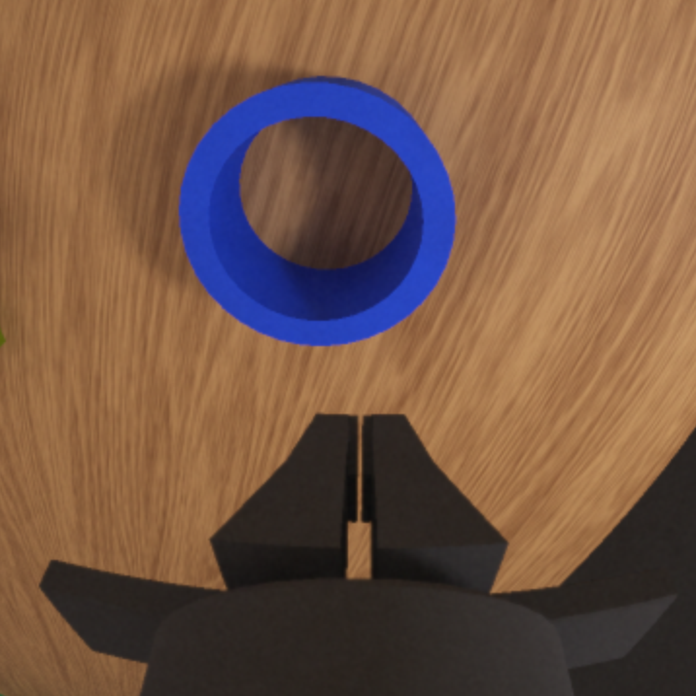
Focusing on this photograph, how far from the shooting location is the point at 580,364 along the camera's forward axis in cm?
26.0

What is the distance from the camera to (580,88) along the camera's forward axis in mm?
184

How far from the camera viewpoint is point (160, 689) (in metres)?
0.045

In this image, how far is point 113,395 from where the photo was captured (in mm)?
283

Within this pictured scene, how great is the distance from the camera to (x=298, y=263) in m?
0.234

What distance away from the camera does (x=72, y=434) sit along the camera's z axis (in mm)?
304

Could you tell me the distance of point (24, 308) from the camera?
0.834 ft

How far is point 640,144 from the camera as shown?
0.195 metres
